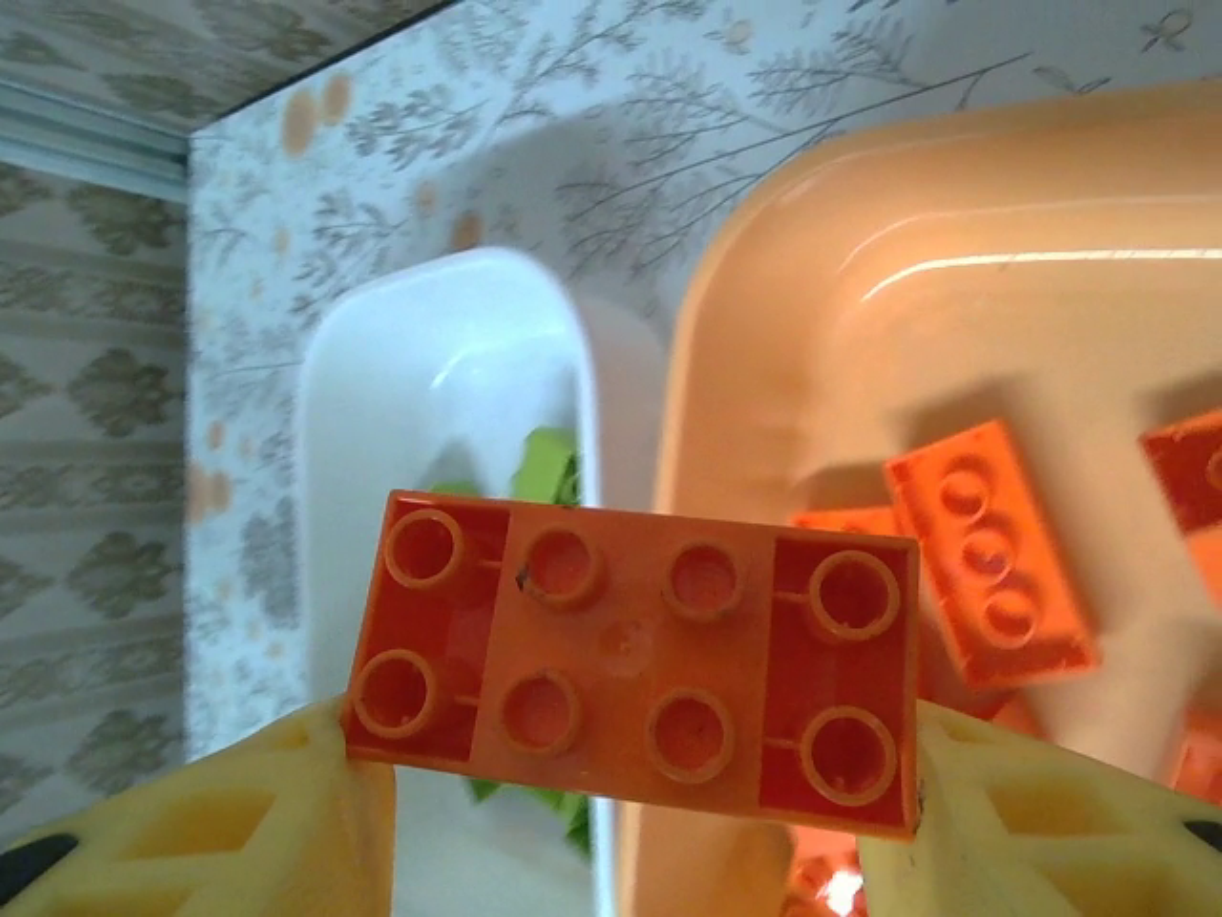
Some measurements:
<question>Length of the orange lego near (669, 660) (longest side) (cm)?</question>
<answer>Around 6.2 cm.</answer>
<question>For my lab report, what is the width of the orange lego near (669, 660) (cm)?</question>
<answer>Around 3.0 cm.</answer>
